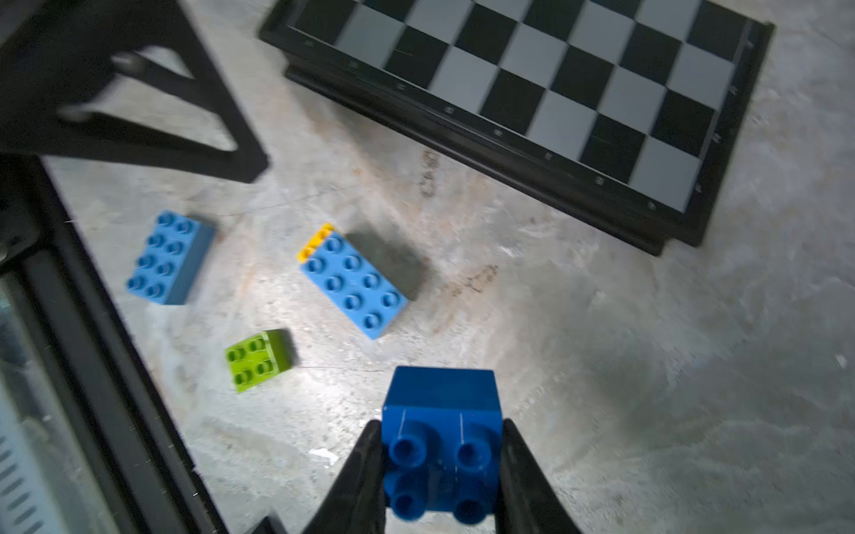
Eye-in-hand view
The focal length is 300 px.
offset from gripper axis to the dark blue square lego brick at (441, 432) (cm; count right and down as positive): [0, -2]
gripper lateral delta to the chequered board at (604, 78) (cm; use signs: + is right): 12
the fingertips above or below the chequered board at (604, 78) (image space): below
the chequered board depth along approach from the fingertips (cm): 19
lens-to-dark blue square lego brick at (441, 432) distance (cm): 7
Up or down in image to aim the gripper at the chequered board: up
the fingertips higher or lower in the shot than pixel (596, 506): higher
